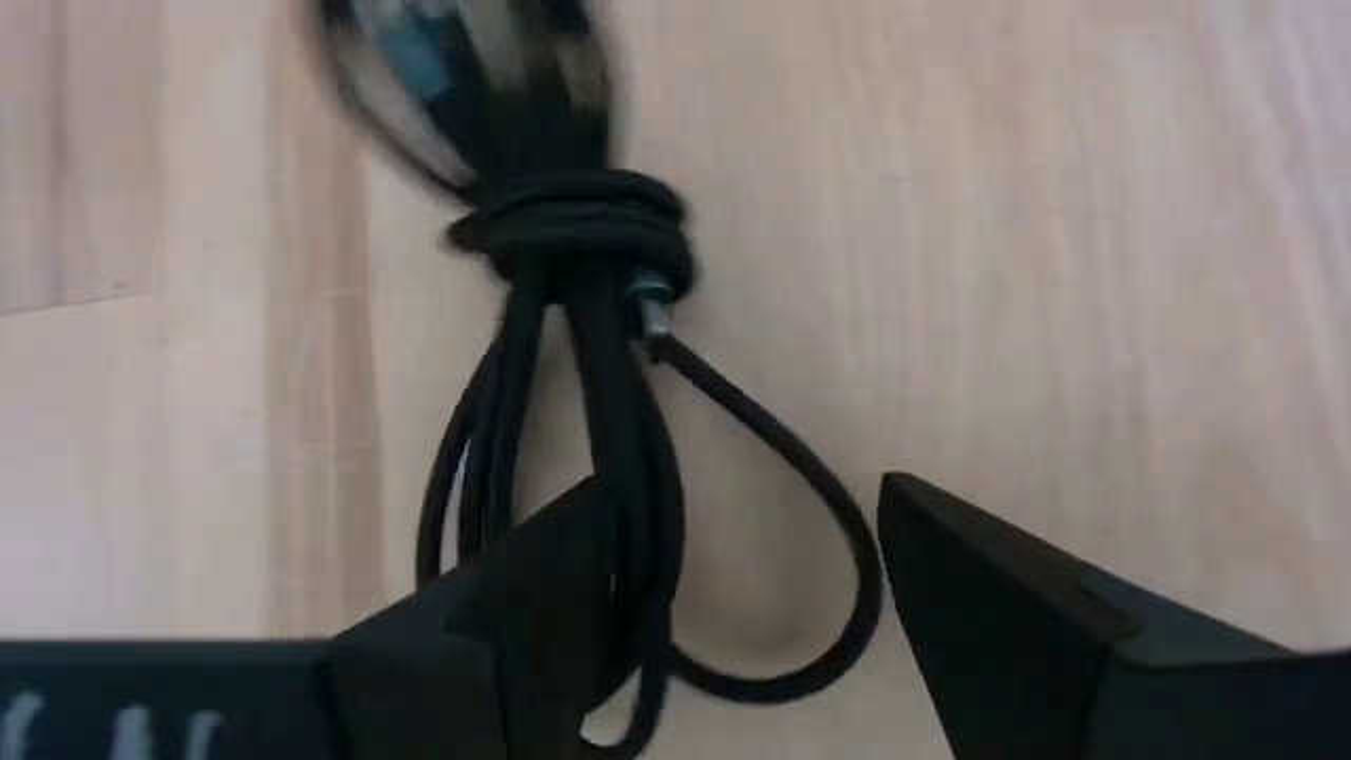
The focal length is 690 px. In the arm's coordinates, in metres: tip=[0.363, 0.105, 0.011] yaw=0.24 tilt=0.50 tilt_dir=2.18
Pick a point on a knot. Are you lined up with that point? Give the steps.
Knot: at (571, 220)
Going straight down, the gripper lands at: (752, 495)
Gap right in the picture ≈ -0.025 m
Gap up in the picture ≈ 0.044 m
Picture right, in the arm's axes = (cos(yaw), sin(yaw)) = (cos(0.24), sin(0.24)) = (0.971, 0.238)
Picture up, in the arm's axes = (-sin(yaw), cos(yaw)) = (-0.238, 0.971)
Move = gap right × picture right + gap up × picture up = -0.025 × (0.971, 0.238) + 0.044 × (-0.238, 0.971) = (-0.035, 0.037) m
New position = tip + move = (0.363, 0.105) + (-0.035, 0.037) = (0.328, 0.142) m
Length of the move = √((-0.035)² + 0.037²) = 0.051 m
Lined up (within 0.02 m)? 0.051 ≥ 0.02, so no
